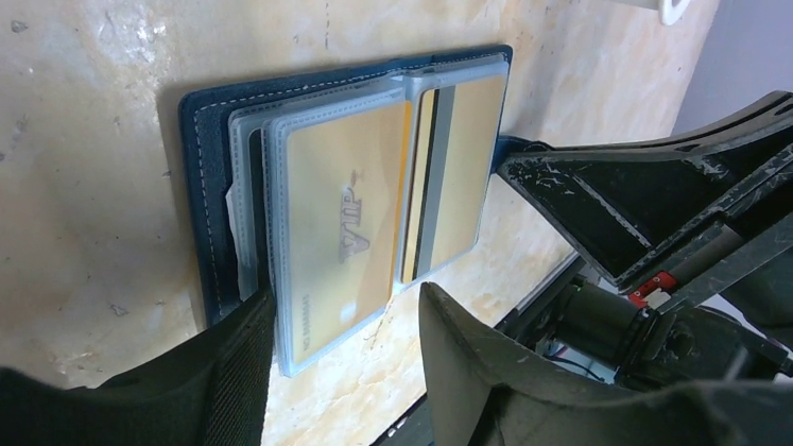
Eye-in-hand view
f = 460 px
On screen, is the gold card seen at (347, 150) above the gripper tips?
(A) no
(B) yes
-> (B) yes
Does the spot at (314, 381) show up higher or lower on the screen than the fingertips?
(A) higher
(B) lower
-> (B) lower
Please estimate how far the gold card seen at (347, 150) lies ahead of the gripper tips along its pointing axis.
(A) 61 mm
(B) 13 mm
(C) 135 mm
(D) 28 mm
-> (D) 28 mm
